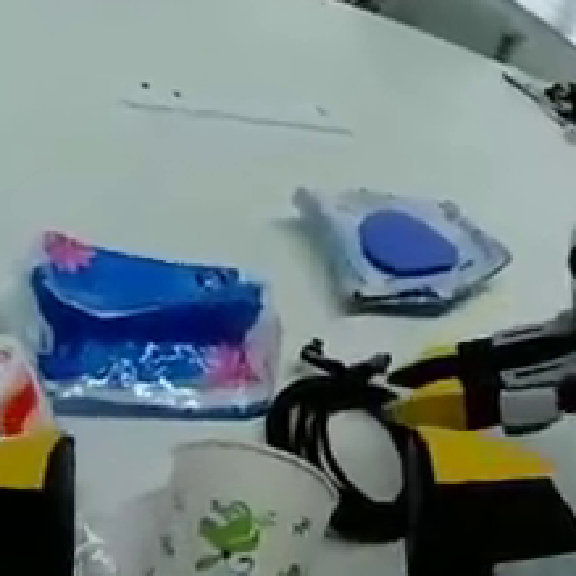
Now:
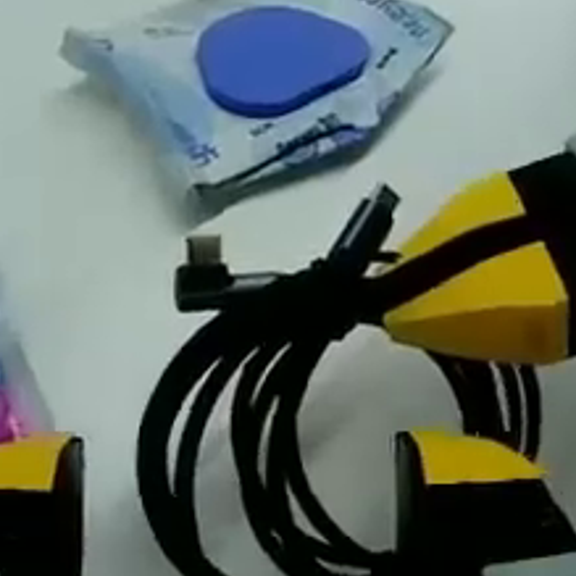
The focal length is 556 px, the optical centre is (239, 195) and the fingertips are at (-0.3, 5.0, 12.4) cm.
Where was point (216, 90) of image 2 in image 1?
[368, 250]
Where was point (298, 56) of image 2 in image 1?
[415, 247]
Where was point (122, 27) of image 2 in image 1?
[323, 197]
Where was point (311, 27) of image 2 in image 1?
[424, 232]
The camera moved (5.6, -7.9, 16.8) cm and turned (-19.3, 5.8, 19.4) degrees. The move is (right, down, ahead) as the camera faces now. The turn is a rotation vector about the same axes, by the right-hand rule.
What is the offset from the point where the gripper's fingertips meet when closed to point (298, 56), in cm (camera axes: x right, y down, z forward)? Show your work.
In image 1: (415, 247)
Lens distortion: too large to triangulate
Depth: about 28.9 cm
Right of the camera: about 3.1 cm
Down from the camera: about -7.4 cm
Offset = (right, down, depth) - fingertips = (3.1, -7.4, 28.9) - (-0.3, 5.0, 12.4) = (3.4, -12.4, 16.5) cm
Between the fingers? no
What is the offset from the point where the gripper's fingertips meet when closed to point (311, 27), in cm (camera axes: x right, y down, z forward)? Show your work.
In image 1: (424, 232)
Lens distortion: too large to triangulate
Depth: about 31.0 cm
Right of the camera: about 4.2 cm
Down from the camera: about -9.7 cm
Offset = (right, down, depth) - fingertips = (4.2, -9.7, 31.0) - (-0.3, 5.0, 12.4) = (4.5, -14.7, 18.6) cm
Between the fingers? no
